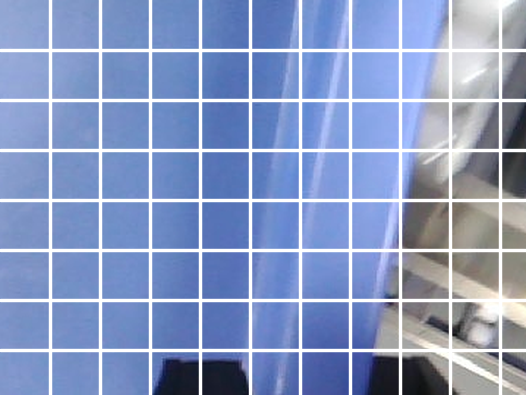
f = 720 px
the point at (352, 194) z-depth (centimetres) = 10.9
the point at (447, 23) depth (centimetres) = 29.2
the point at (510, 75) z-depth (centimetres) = 28.4
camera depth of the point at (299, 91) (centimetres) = 17.5
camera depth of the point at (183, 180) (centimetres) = 17.9
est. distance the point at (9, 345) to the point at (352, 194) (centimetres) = 10.9
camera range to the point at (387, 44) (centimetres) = 11.1
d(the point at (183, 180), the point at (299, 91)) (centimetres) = 3.6
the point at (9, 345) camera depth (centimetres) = 17.9
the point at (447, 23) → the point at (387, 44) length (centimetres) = 19.5
